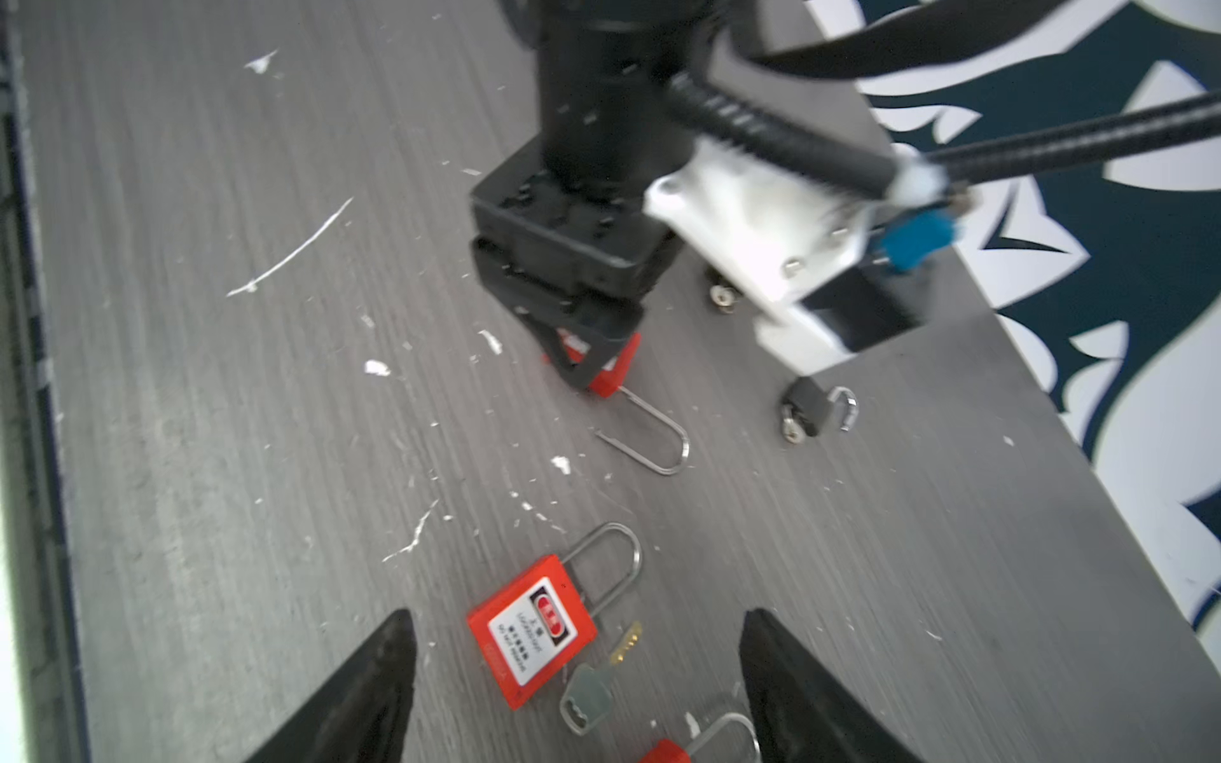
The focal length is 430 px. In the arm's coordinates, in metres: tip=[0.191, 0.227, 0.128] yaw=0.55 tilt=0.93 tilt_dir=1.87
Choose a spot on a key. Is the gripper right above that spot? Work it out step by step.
Key: at (587, 701)
Going straight down, the gripper lands at: (501, 611)
Offset right in the image ≈ 0.046 m
Offset up in the image ≈ -0.036 m
Image right, in the arm's axes = (cos(yaw), sin(yaw)) = (cos(0.55), sin(0.55)) = (0.853, 0.523)
Image up, in the arm's axes = (-sin(yaw), cos(yaw)) = (-0.523, 0.853)
Move = offset right * image right + offset up * image up = 0.046 * (0.853, 0.523) + (-0.036) * (-0.523, 0.853) = (0.058, -0.007) m
New position = tip + move = (0.191, 0.227) + (0.058, -0.007) = (0.249, 0.220) m
Length of the move = sqrt(0.058^2 + (-0.007)^2) = 0.058 m
Lined up (within 0.02 m)? 0.058 >= 0.02, so no
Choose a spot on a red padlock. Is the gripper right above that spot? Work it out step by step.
Red padlock: at (531, 626)
Going straight down, the gripper lands at: (501, 611)
Offset right in the image ≈ 0.013 m
Offset up in the image ≈ -0.006 m
Image right, in the arm's axes = (cos(yaw), sin(yaw)) = (cos(0.55), sin(0.55)) = (0.853, 0.523)
Image up, in the arm's axes = (-sin(yaw), cos(yaw)) = (-0.523, 0.853)
Move = offset right * image right + offset up * image up = 0.013 * (0.853, 0.523) + (-0.006) * (-0.523, 0.853) = (0.014, 0.002) m
New position = tip + move = (0.191, 0.227) + (0.014, 0.002) = (0.205, 0.229) m
Length of the move = sqrt(0.014^2 + 0.002^2) = 0.014 m
Lined up (within 0.02 m)? 0.014 < 0.02, so yes
